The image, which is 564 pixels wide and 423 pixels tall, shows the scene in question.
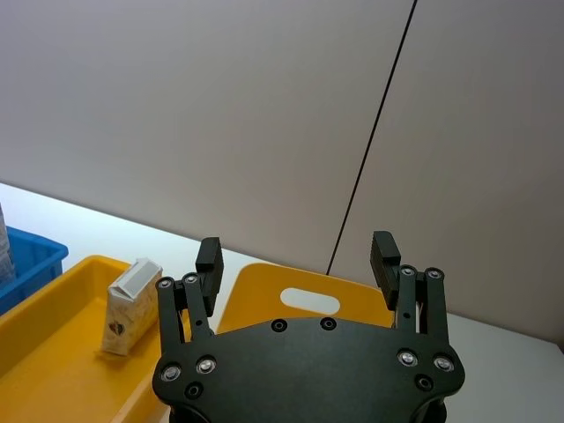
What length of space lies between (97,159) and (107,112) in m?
0.10

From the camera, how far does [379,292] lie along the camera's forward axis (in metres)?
0.46

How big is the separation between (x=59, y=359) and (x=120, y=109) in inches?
15.72

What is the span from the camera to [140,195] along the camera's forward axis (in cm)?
66.4

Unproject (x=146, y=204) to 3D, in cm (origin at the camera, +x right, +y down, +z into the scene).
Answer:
(-26.5, -1.3, 67.1)

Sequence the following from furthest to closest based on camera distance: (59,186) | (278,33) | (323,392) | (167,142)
(59,186), (167,142), (278,33), (323,392)

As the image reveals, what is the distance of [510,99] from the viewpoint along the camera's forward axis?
451mm

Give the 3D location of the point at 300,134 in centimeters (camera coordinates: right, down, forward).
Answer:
(2.6, -12.0, 54.6)

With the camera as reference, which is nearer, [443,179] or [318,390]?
[318,390]

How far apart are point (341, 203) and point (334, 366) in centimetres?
49.0

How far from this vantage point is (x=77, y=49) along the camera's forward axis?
0.56m

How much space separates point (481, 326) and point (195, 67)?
2.152 ft

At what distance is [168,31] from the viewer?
0.52m

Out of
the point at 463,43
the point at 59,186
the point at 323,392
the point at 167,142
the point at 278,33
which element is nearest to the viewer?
the point at 323,392

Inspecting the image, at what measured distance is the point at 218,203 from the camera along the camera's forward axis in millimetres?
637

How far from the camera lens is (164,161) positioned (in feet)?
2.04

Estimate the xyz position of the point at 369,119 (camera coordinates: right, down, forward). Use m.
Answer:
(0.127, -0.135, 0.510)

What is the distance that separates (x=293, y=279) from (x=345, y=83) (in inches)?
11.31

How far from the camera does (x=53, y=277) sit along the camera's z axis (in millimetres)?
444

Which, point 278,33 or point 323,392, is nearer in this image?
point 323,392

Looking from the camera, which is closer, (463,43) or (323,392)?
(323,392)

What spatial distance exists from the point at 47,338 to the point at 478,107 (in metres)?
0.62

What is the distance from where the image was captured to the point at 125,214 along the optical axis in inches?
27.16
